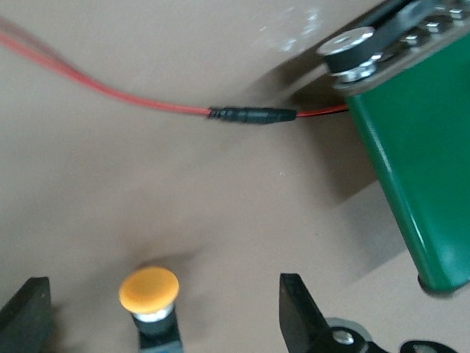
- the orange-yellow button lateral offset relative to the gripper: 0.7 inches left
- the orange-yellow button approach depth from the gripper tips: 3.2 inches
